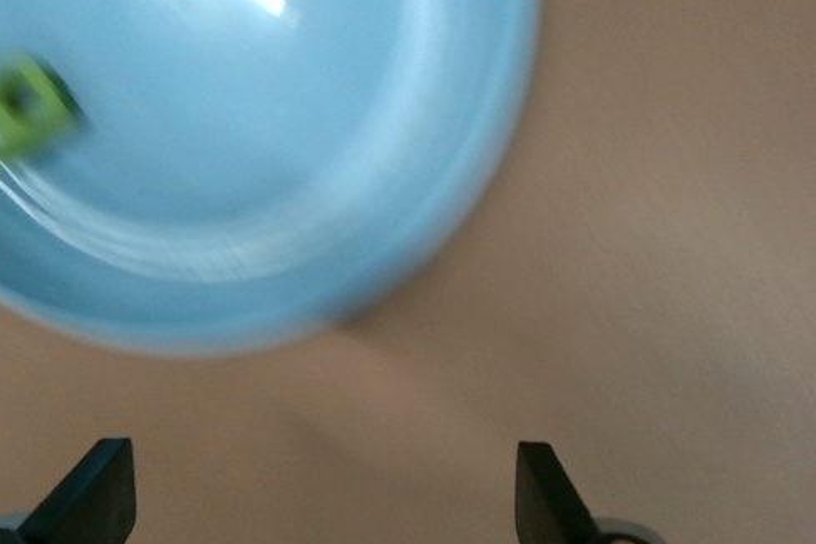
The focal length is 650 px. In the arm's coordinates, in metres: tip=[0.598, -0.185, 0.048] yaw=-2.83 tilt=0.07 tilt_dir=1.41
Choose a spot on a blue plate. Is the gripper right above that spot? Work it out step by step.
Blue plate: pixel (284, 15)
Going straight down, the gripper lands at: (339, 395)
Gap right in the picture ≈ -0.014 m
Gap up in the picture ≈ 0.120 m
Picture right, in the arm's axes = (cos(yaw), sin(yaw)) = (cos(-2.83), sin(-2.83)) = (-0.952, -0.307)
Picture up, in the arm's axes = (-sin(yaw), cos(yaw)) = (0.307, -0.952)
Move = gap right * picture right + gap up * picture up = -0.014 * (-0.952, -0.307) + 0.120 * (0.307, -0.952) = (0.050, -0.110) m
Target = tip + move = (0.598, -0.185) + (0.050, -0.110) = (0.648, -0.295) m
Distance to move = sqrt(0.050^2 + (-0.110)^2) = 0.121 m
Lined up (within 0.02 m)? 0.121 >= 0.02, so no
